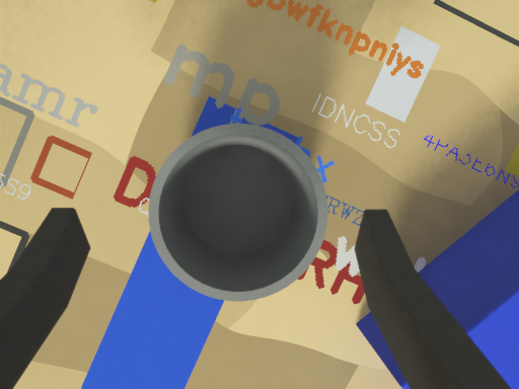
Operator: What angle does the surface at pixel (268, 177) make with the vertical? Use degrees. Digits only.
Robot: 90
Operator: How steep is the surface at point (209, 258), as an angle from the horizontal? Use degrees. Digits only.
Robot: 87
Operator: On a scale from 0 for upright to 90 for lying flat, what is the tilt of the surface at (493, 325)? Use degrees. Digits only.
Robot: 90
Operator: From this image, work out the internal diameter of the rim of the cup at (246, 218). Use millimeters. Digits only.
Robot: 59
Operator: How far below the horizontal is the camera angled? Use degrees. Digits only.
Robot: 84
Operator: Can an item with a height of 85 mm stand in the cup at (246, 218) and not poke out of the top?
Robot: No
